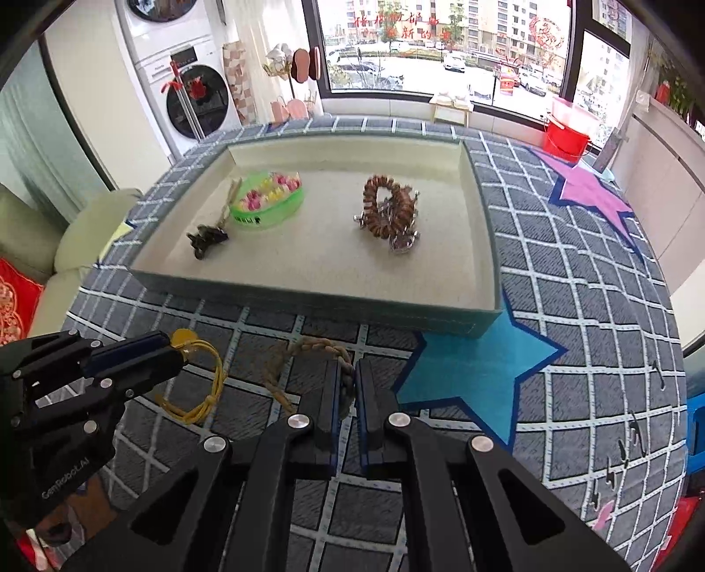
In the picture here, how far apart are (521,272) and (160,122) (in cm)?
160.3

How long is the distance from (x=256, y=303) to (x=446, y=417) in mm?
141

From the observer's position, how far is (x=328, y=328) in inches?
6.89

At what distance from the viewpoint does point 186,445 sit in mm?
138

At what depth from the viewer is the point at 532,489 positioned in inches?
1.71

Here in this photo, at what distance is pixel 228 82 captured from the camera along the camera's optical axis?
120.5 centimetres

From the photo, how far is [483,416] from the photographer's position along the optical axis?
134 mm

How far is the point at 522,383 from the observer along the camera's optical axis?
5.51 inches

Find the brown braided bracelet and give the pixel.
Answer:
(309, 352)

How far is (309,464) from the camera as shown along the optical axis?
0.219ft

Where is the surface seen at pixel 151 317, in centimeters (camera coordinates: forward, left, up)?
(19.6, 17.2, -1.5)

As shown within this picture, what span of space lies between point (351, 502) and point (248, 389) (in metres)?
0.093

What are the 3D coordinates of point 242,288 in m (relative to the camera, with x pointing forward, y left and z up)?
(0.162, 0.065, 0.007)

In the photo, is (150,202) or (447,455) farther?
(150,202)

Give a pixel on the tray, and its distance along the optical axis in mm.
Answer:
(309, 295), 150 mm

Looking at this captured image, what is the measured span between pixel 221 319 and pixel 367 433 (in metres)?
0.152

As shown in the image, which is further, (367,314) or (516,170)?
(516,170)

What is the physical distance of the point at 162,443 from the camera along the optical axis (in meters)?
0.138

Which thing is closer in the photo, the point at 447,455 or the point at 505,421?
the point at 447,455
